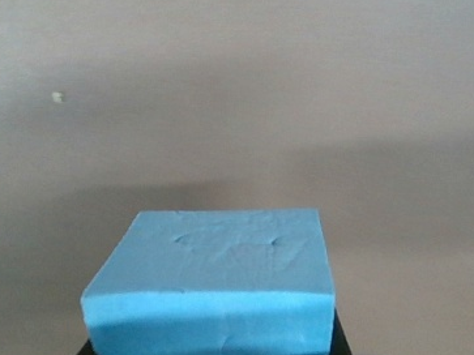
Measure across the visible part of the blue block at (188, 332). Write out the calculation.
True span ~ 5.9 cm
Edges: (89, 332), (331, 332)
Apparent span = 331 - 89 = 242 px
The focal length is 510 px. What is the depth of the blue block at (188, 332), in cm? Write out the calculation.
Depth = focal length * true span / apparent span = 510 * 5.9 / 242 = 12.4 cm
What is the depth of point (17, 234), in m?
0.282
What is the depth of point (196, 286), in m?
0.123
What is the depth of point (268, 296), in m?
0.120
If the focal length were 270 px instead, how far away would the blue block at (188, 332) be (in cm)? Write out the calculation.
Depth = focal length * true span / apparent span = 270 * 5.9 / 242 = 6.6 cm
